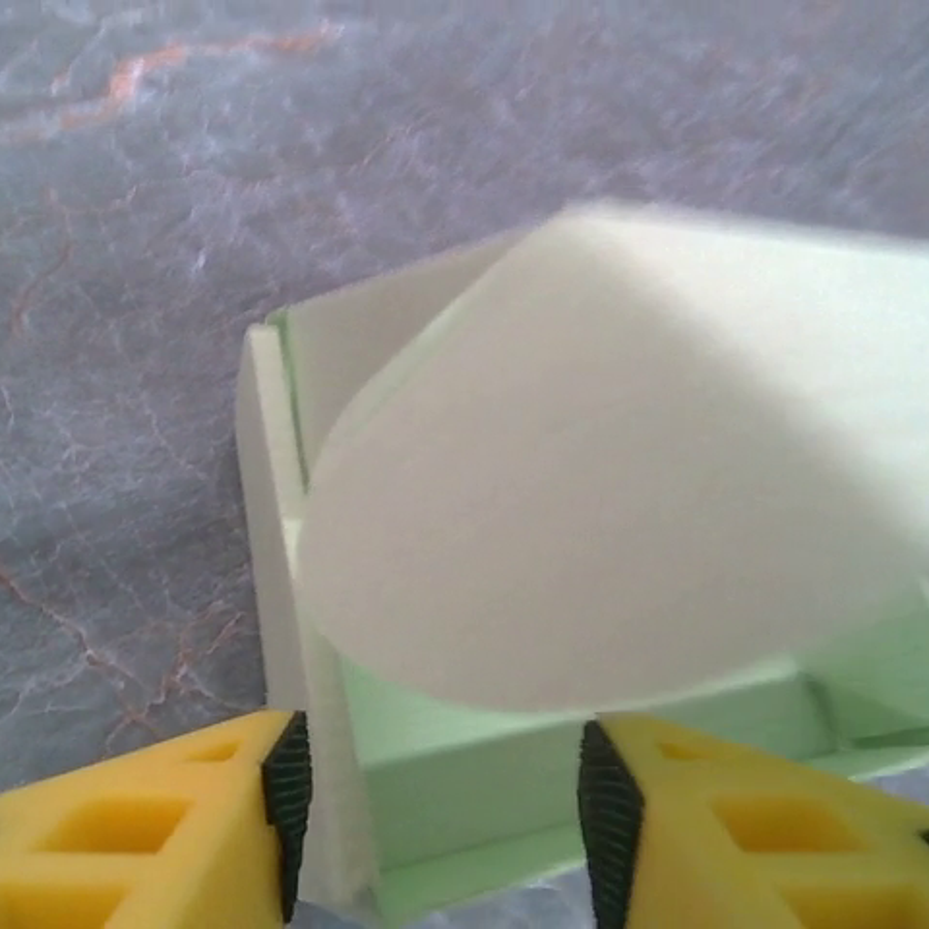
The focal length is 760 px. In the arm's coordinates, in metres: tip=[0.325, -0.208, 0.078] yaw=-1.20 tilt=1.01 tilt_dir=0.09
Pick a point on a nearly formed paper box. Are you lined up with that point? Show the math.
Nearly formed paper box: pixel (442, 804)
Going straight down, the gripper lands at: (373, 775)
Error right in the picture: about 0.027 m
Error up in the picture: about 0.000 m
Picture right, in the arm's axes = (cos(yaw), sin(yaw)) = (cos(-1.20), sin(-1.20)) = (0.362, -0.932)
Picture up, in the arm's axes = (-sin(yaw), cos(yaw)) = (0.932, 0.362)
Move = error right * picture right + error up * picture up = 0.027 * (0.362, -0.932) + 0.000 * (0.932, 0.362) = (0.010, -0.025) m
Target = tip + move = (0.325, -0.208) + (0.010, -0.025) = (0.335, -0.233) m
Distance to move = sqrt(0.010^2 + (-0.025)^2) = 0.027 m
Lined up (within 0.02 m)? 0.027 >= 0.02, so no
